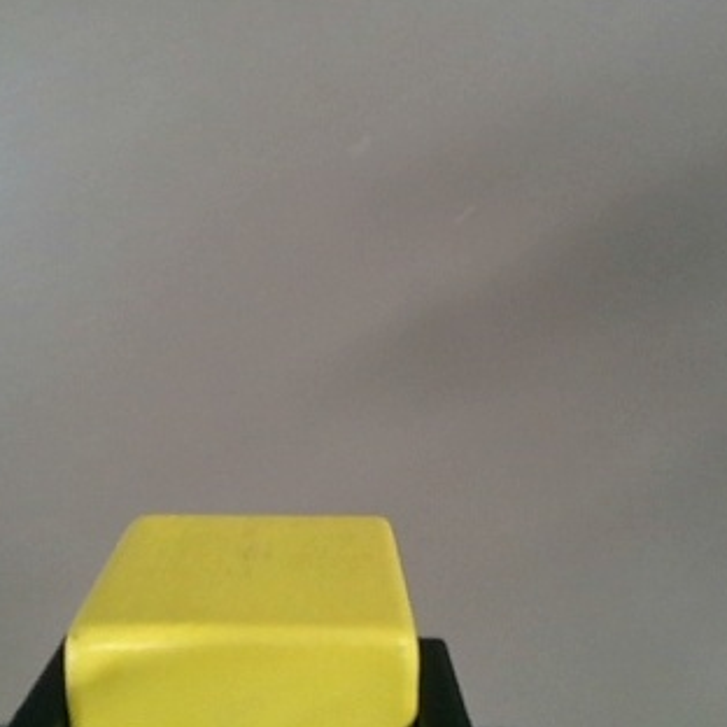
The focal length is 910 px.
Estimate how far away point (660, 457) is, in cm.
53.2
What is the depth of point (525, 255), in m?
0.495
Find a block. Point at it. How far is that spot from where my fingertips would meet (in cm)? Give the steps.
Where the fingertips would meet: pixel (261, 688), depth: about 16.4 cm
Block: pixel (238, 693), depth: about 13.2 cm
Ahead = object depth - fingertip depth = 13.2 - 16.4 = -3.2 cm
Right of the fingertips: about -0.1 cm
Down from the fingertips: about -1.1 cm
Straight-line distance = sqrt(ahead^2 + right^2 + down^2) = sqrt((-3.2)^2 + (-0.1)^2 + (-1.1)^2) = 3.4 cm
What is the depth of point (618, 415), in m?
0.523
